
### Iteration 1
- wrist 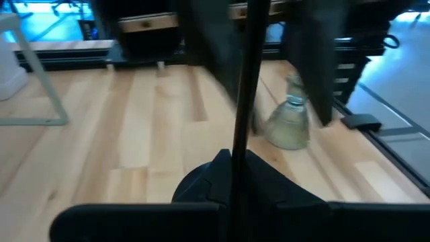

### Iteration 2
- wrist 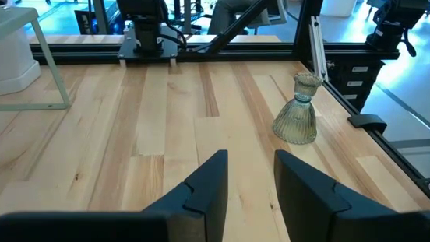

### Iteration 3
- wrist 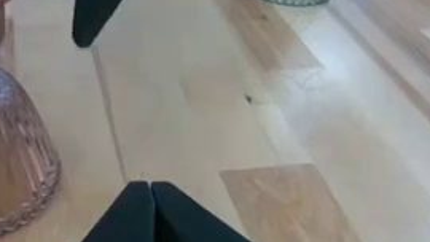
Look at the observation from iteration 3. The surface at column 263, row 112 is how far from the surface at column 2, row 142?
~141 mm

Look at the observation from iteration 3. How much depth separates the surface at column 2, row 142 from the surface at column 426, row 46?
~176 mm

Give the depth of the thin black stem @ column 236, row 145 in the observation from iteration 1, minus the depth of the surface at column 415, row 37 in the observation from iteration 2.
-3247 mm

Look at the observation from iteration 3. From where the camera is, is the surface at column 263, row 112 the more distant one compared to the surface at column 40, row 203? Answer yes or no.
yes

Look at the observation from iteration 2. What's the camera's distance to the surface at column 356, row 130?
~399 mm

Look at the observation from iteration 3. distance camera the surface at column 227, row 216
~221 mm

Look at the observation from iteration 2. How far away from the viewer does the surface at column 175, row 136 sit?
~380 mm

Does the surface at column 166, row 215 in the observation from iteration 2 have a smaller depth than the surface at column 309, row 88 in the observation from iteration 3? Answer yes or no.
yes

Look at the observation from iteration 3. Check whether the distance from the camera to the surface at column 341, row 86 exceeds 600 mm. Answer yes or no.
no

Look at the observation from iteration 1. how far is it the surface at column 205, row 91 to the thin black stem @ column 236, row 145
~340 mm

